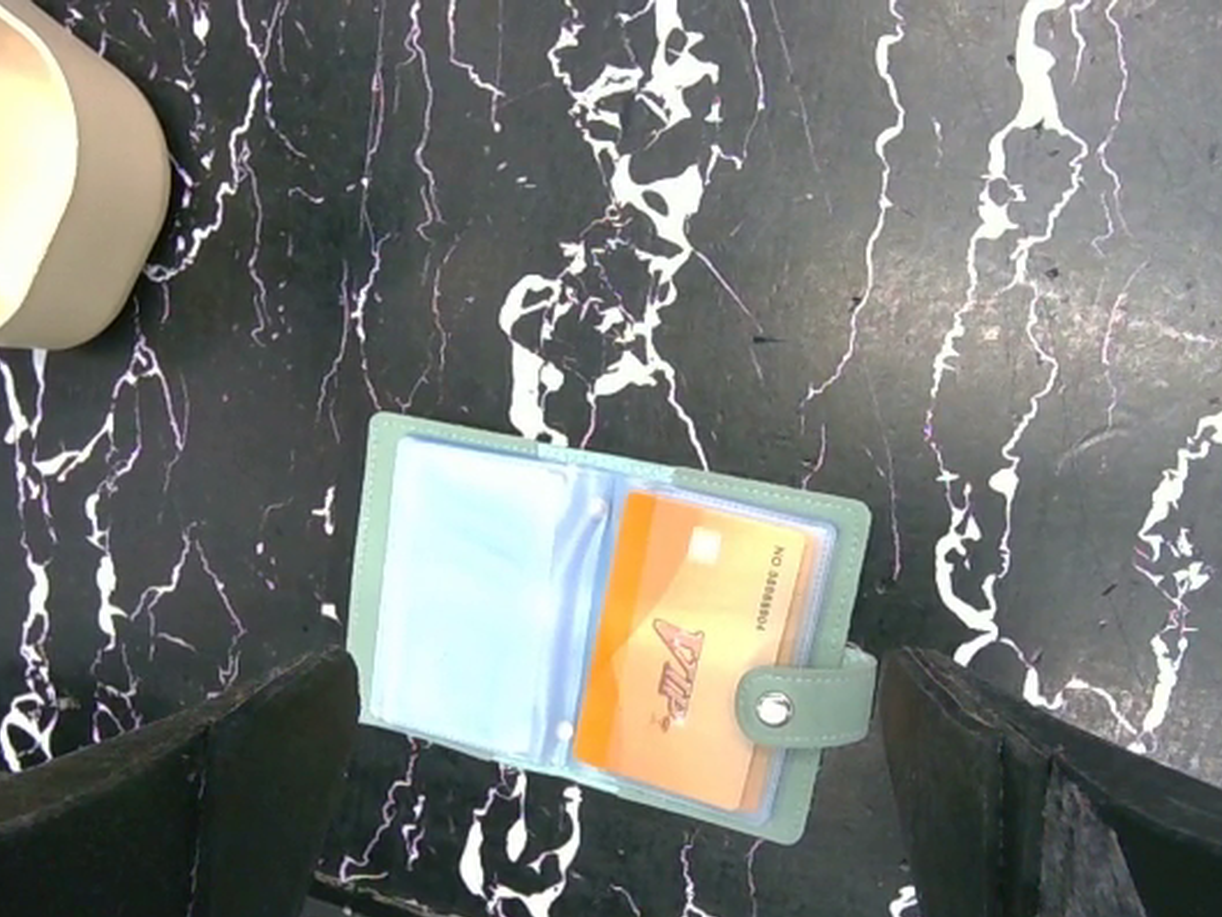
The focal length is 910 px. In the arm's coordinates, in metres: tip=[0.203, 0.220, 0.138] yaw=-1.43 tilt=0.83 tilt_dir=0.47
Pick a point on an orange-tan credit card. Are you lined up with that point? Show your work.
Orange-tan credit card: at (698, 599)
Where the gripper would land if lowered vertically: (760, 581)
Offset right in the image ≈ -0.019 m
Offset up in the image ≈ -0.006 m
Image right, in the arm's axes = (cos(yaw), sin(yaw)) = (cos(-1.43), sin(-1.43)) = (0.140, -0.990)
Image up, in the arm's axes = (-sin(yaw), cos(yaw)) = (0.990, 0.140)
Move = offset right * image right + offset up * image up = -0.019 * (0.140, -0.990) + (-0.006) * (0.990, 0.140) = (-0.009, 0.018) m
Target = tip + move = (0.203, 0.220) + (-0.009, 0.018) = (0.194, 0.238) m
Length of the move = sqrt((-0.009)^2 + 0.018^2) = 0.02012 m
Lined up (within 0.02 m)? 0.02012 >= 0.02, so no
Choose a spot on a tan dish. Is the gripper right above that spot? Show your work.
Tan dish: at (47, 151)
Where the gripper would land if lowered vertically: (760, 581)
Offset right in the image ≈ -0.253 m
Offset up in the image ≈ 0.140 m
Image right, in the arm's axes = (cos(yaw), sin(yaw)) = (cos(-1.43), sin(-1.43)) = (0.140, -0.990)
Image up, in the arm's axes = (-sin(yaw), cos(yaw)) = (0.990, 0.140)
Move = offset right * image right + offset up * image up = -0.253 * (0.140, -0.990) + 0.140 * (0.990, 0.140) = (0.103, 0.270) m
Target = tip + move = (0.203, 0.220) + (0.103, 0.270) = (0.306, 0.490) m
Length of the move = sqrt(0.103^2 + 0.270^2) = 0.289 m
Lined up (within 0.02 m)? 0.289 >= 0.02, so no
